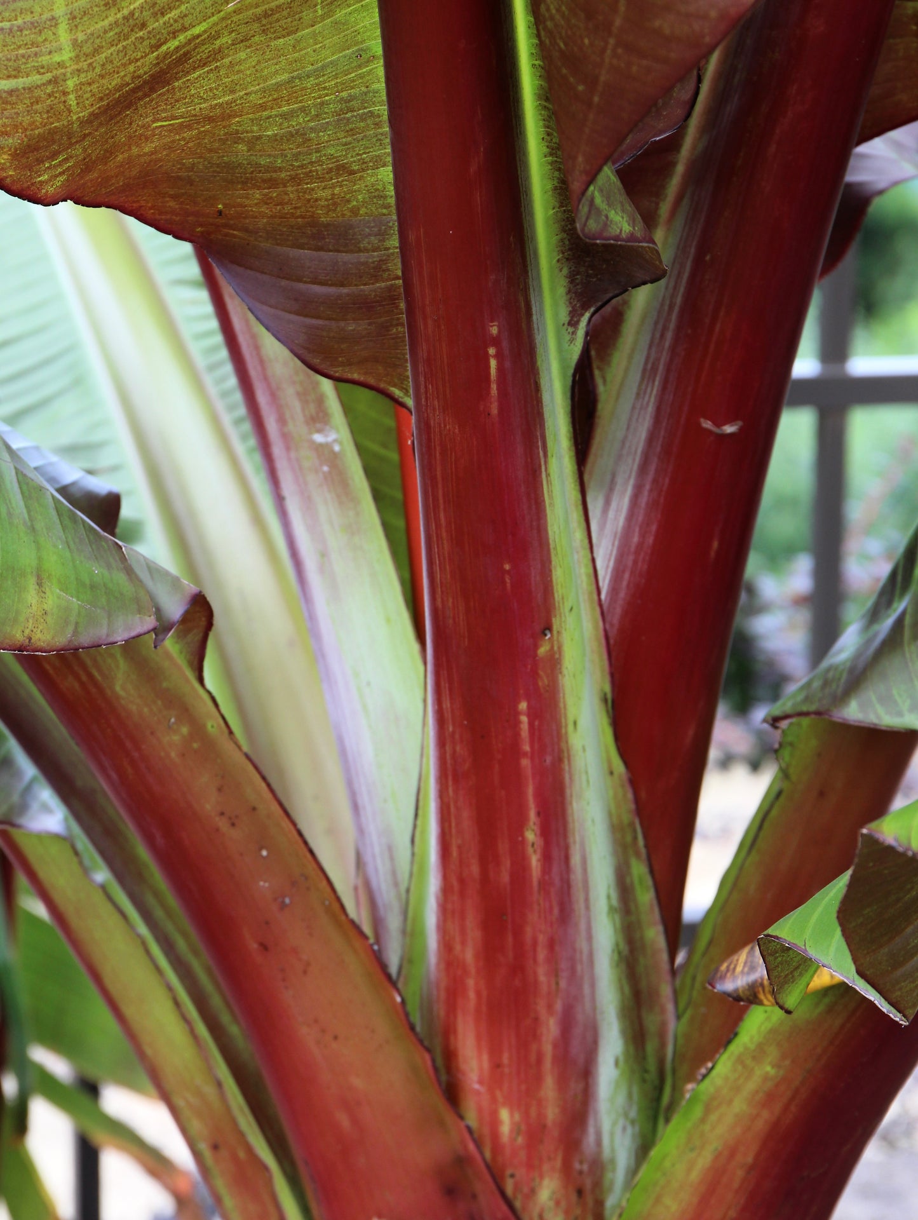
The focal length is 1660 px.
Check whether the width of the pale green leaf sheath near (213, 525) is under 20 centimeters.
yes

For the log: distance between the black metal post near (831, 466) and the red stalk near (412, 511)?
92.8 centimeters

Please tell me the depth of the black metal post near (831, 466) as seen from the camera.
187.8 centimeters

